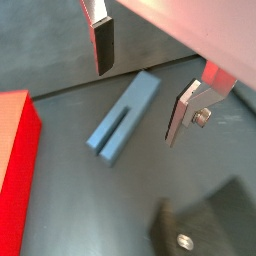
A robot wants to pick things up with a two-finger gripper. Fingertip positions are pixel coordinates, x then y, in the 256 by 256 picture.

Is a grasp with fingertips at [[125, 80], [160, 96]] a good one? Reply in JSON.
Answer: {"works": false, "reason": "off_balance"}

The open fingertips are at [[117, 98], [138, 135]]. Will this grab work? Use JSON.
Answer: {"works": true}

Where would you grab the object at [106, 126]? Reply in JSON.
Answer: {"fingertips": [[112, 103], [145, 124]]}

